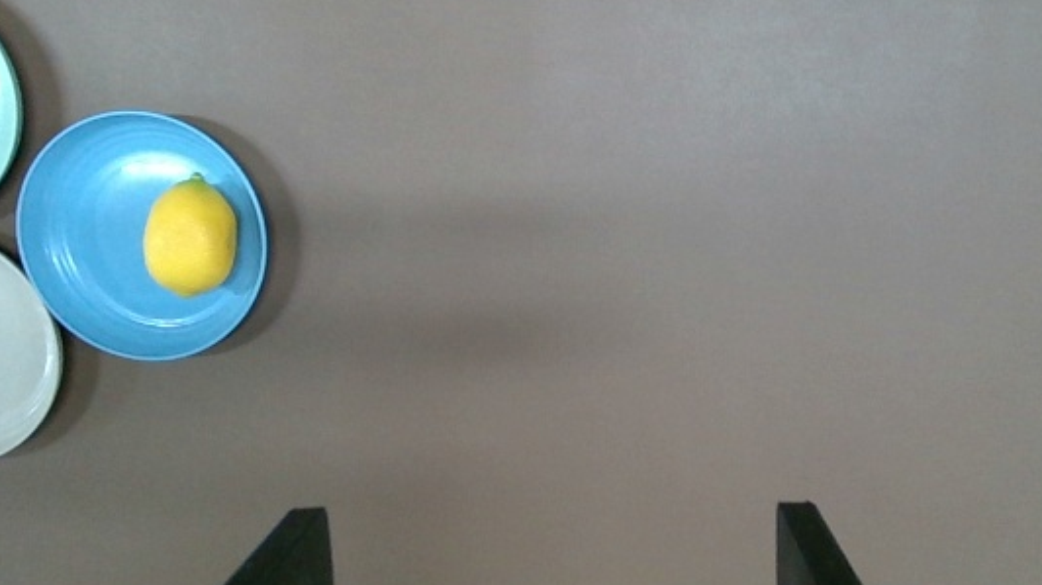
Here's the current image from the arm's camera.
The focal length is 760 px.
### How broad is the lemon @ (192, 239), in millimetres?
76 millimetres

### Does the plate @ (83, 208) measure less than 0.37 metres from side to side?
yes

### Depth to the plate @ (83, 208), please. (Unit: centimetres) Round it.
60 centimetres

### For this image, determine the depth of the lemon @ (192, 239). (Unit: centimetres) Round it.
55 centimetres

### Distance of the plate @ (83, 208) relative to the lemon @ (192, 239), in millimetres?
129 millimetres

